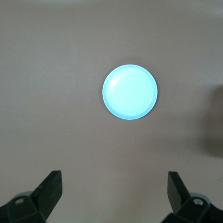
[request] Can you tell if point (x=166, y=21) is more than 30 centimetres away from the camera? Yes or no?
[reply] yes
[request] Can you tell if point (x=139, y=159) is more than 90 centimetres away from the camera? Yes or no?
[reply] no
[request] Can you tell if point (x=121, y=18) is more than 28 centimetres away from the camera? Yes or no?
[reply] yes
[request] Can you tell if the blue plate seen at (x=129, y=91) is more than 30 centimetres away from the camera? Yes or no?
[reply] yes
